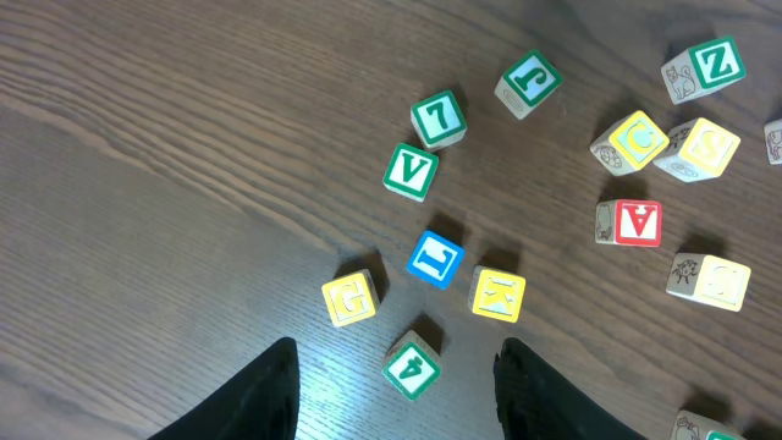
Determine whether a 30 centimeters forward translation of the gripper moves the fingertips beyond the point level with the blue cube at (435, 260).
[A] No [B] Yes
[B]
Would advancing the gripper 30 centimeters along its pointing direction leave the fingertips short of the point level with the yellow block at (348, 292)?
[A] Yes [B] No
[B]
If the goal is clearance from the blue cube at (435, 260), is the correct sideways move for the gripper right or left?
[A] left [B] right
[A]
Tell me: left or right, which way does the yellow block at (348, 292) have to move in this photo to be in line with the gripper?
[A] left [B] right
[B]
